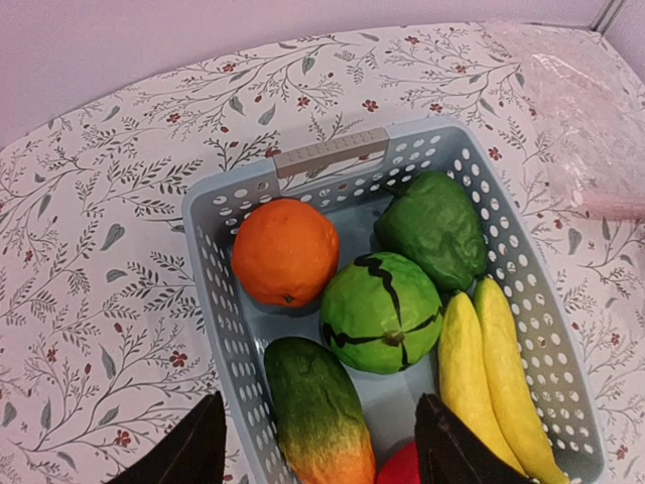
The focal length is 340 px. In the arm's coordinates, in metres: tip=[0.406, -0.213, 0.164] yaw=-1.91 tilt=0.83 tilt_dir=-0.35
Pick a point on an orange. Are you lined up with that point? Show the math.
Orange: pixel (285, 247)
Where the gripper would land if lowered straight down: (317, 390)
Error right in the image ~ -0.020 m
Error up in the image ~ 0.085 m
Image right, in the arm's axes = (cos(yaw), sin(yaw)) = (cos(-1.91), sin(-1.91)) = (-0.333, -0.943)
Image up, in the arm's axes = (-sin(yaw), cos(yaw)) = (0.943, -0.333)
Move = error right * image right + error up * image up = -0.020 * (-0.333, -0.943) + 0.085 * (0.943, -0.333) = (0.087, -0.009) m
Target = tip + move = (0.406, -0.213) + (0.087, -0.009) = (0.493, -0.222) m
Distance to move = sqrt(0.087**2 + (-0.009)**2) = 0.087 m
Lined up (within 0.02 m)? 0.087 >= 0.02, so no
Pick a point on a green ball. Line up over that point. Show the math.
Green ball: pixel (381, 320)
Where the gripper would land if lowered straight down: (317, 390)
Error right in the image ~ 0.035 m
Error up in the image ~ 0.040 m
Image right, in the arm's axes = (cos(yaw), sin(yaw)) = (cos(-1.91), sin(-1.91)) = (-0.333, -0.943)
Image up, in the arm's axes = (-sin(yaw), cos(yaw)) = (0.943, -0.333)
Move = error right * image right + error up * image up = 0.035 * (-0.333, -0.943) + 0.040 * (0.943, -0.333) = (0.026, -0.046) m
Target = tip + move = (0.406, -0.213) + (0.026, -0.046) = (0.432, -0.259) m
Distance to move = sqrt(0.026**2 + (-0.046)**2) = 0.053 m
Lined up already (within 0.02 m)? 0.053 >= 0.02, so no
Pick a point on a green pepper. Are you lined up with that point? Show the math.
Green pepper: pixel (430, 226)
Where the gripper would land if lowered straight down: (317, 390)
Error right in the image ~ 0.075 m
Error up in the image ~ 0.103 m
Image right, in the arm's axes = (cos(yaw), sin(yaw)) = (cos(-1.91), sin(-1.91)) = (-0.333, -0.943)
Image up, in the arm's axes = (-sin(yaw), cos(yaw)) = (0.943, -0.333)
Move = error right * image right + error up * image up = 0.075 * (-0.333, -0.943) + 0.103 * (0.943, -0.333) = (0.072, -0.105) m
Target = tip + move = (0.406, -0.213) + (0.072, -0.105) = (0.478, -0.318) m
Distance to move = sqrt(0.072**2 + (-0.105)**2) = 0.127 m
Lined up (within 0.02 m)? 0.127 >= 0.02, so no
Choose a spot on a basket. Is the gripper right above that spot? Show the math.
Basket: pixel (216, 202)
Where the gripper would land if lowered straight down: (317, 390)
Error right in the image ~ -0.068 m
Error up in the image ~ 0.117 m
Image right, in the arm's axes = (cos(yaw), sin(yaw)) = (cos(-1.91), sin(-1.91)) = (-0.333, -0.943)
Image up, in the arm's axes = (-sin(yaw), cos(yaw)) = (0.943, -0.333)
Move = error right * image right + error up * image up = -0.068 * (-0.333, -0.943) + 0.117 * (0.943, -0.333) = (0.133, 0.025) m
Target = tip + move = (0.406, -0.213) + (0.133, 0.025) = (0.539, -0.188) m
Distance to move = sqrt(0.133**2 + 0.025**2) = 0.135 m
Lined up (within 0.02 m)? 0.135 >= 0.02, so no
